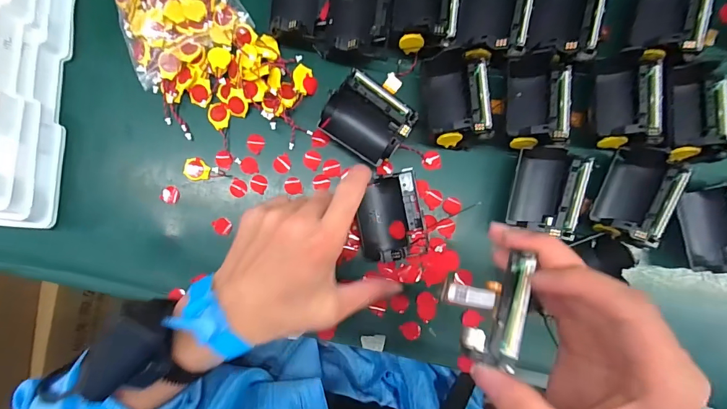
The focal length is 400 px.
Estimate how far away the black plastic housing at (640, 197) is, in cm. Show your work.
Opposite edges: (660, 150), (619, 235)
Physical size: about 7.6 cm
Apparent size = sqrt((660 - 619)^2 + (235 - 150)^2) = 94 px
Depth = focal length * physical size / apparent size = 400 * 7.6 / 94 = 32.3 cm
